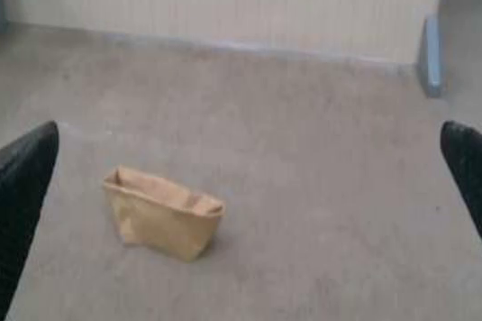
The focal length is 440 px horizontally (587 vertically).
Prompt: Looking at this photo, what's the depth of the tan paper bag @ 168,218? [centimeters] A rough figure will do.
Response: About 66 centimeters.

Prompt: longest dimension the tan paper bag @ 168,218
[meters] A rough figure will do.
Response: My estimate is 0.18 meters.

